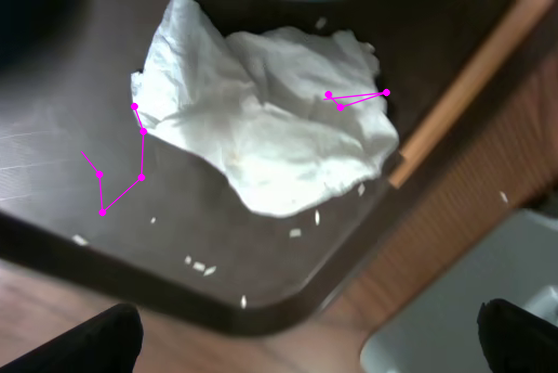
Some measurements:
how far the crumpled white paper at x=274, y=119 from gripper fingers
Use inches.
3.6
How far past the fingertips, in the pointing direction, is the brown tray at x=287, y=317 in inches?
3.5
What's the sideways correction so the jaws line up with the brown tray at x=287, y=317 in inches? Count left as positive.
0.6
